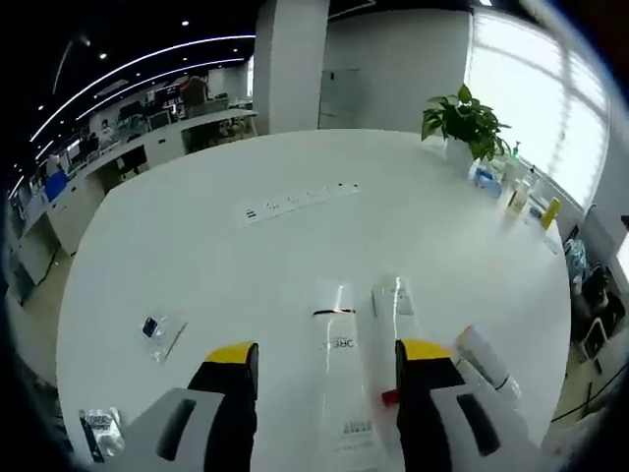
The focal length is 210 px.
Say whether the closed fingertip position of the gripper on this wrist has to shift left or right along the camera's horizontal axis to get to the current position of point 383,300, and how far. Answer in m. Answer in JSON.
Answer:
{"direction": "right", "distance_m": 0.060}

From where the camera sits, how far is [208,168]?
49.7 centimetres

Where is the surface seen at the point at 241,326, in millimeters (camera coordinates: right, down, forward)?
(-85, 81, 192)

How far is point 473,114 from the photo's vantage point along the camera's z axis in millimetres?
493

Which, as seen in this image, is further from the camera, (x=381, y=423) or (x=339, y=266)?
(x=339, y=266)

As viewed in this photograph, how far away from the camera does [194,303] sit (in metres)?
0.204

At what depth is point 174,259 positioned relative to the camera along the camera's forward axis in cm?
24.9

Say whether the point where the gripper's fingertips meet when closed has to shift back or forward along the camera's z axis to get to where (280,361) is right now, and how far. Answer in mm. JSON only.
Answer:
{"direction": "forward", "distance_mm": 46}

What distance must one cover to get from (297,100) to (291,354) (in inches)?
104.18

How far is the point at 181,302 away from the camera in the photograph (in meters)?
0.201

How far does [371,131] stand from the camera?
0.988 meters

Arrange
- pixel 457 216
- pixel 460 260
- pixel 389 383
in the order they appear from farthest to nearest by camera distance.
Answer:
pixel 457 216, pixel 460 260, pixel 389 383

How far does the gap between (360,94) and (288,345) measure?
3.083 metres

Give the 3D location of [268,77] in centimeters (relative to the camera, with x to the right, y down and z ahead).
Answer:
(-61.3, -191.5, 167.0)

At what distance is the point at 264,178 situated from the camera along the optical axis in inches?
17.38

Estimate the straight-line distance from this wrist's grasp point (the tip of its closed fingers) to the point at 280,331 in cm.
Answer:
8.6

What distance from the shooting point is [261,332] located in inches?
7.46

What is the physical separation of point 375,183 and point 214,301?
0.407 metres

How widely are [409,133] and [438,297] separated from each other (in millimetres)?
1330

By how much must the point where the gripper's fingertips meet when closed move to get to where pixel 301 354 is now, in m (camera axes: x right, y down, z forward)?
(-0.019, 0.049, 0.053)

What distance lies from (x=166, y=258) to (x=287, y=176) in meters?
0.313

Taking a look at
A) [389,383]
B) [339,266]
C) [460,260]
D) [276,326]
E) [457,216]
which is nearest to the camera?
[389,383]

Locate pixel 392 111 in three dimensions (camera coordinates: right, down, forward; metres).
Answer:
(0.862, -1.712, 2.081)

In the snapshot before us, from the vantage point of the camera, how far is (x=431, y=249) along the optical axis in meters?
0.299

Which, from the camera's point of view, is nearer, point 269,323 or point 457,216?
point 269,323

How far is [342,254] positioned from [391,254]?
0.234 feet
